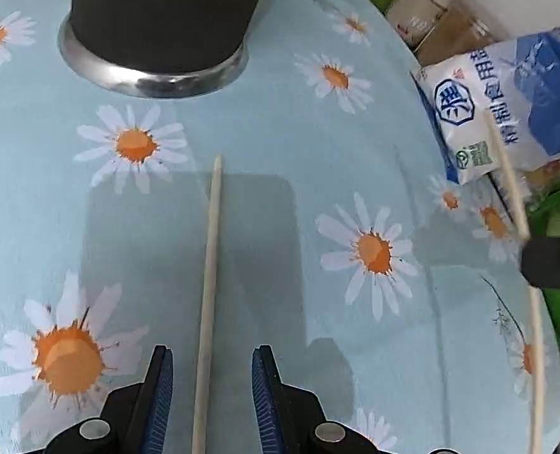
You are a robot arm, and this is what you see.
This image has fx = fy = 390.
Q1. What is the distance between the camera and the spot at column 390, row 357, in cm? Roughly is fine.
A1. 18 centimeters

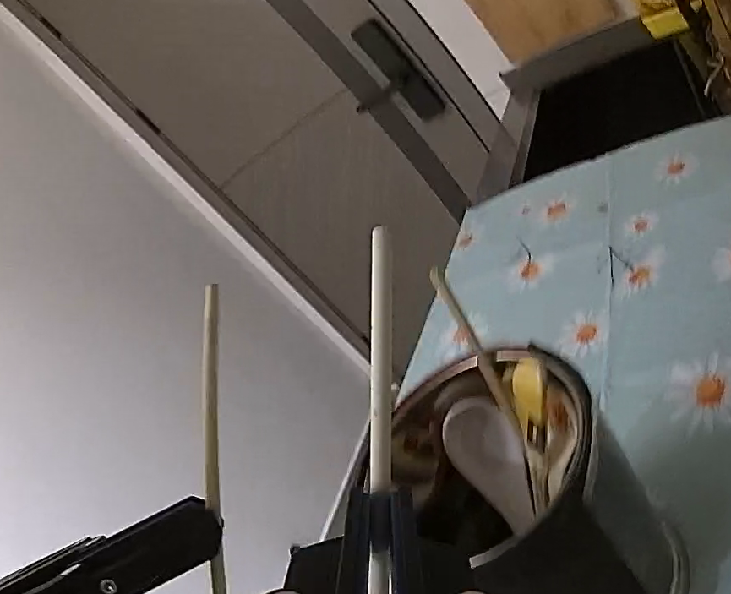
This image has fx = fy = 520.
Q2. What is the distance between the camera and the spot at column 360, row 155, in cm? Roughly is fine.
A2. 135 centimeters

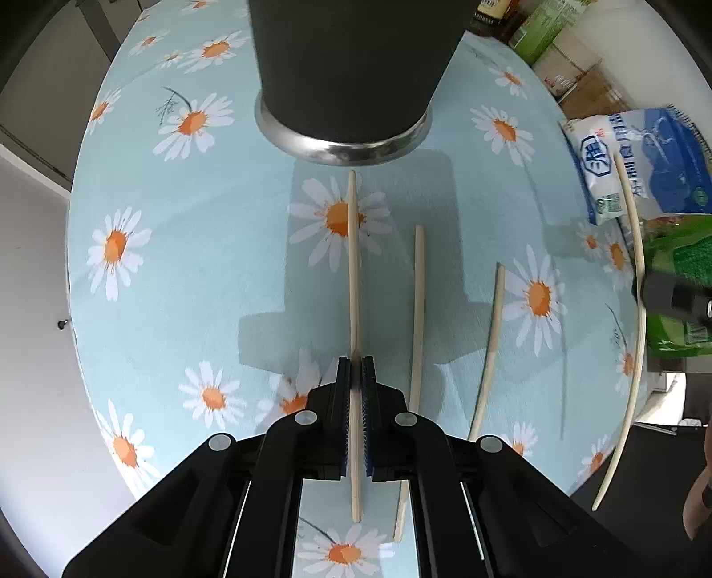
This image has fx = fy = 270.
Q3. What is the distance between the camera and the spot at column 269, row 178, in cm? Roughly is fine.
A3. 14 centimeters

